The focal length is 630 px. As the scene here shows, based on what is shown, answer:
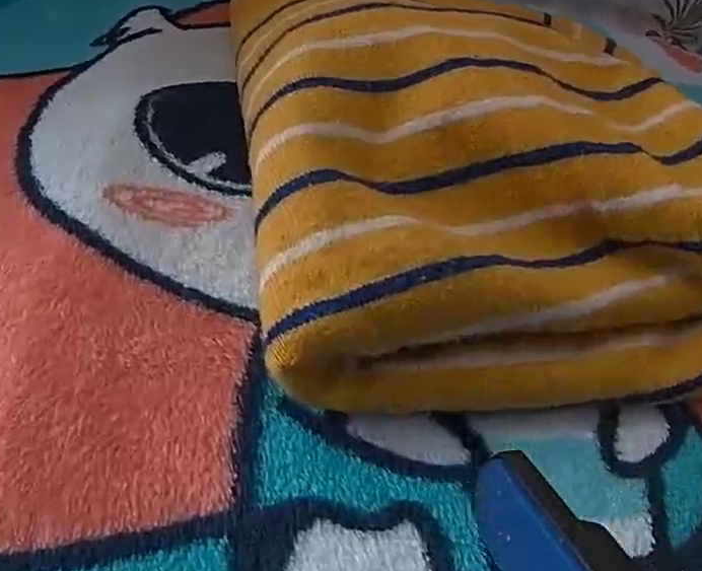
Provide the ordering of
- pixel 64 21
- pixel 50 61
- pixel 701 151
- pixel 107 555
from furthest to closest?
pixel 64 21
pixel 50 61
pixel 701 151
pixel 107 555

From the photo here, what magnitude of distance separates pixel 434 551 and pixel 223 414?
7.2 centimetres

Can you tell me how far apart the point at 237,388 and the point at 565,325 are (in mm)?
104

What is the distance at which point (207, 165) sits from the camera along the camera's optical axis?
25.4 cm

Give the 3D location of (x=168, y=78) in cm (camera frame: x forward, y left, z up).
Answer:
(29.5, 9.0, 10.6)

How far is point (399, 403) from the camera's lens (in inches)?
7.10

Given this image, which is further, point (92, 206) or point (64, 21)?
point (64, 21)

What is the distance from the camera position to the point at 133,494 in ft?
0.497

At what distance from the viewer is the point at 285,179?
0.609ft

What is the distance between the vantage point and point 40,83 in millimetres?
282

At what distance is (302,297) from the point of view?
0.166m

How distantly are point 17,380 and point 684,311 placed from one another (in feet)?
0.753

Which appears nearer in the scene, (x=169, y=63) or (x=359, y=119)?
(x=359, y=119)

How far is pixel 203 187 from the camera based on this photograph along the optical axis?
244 millimetres

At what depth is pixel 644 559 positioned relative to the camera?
0.540 ft

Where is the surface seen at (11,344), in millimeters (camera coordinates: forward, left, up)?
(173, 105, -19)

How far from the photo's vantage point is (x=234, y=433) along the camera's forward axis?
172mm

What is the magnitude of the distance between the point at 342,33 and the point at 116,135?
0.361 feet

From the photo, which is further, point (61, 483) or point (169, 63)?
point (169, 63)

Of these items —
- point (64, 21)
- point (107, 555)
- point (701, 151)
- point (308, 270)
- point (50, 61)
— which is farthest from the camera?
point (64, 21)

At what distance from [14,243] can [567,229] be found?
0.651 feet

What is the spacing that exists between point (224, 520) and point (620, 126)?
0.197 metres

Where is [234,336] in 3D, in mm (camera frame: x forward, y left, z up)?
(196, 37, -16)
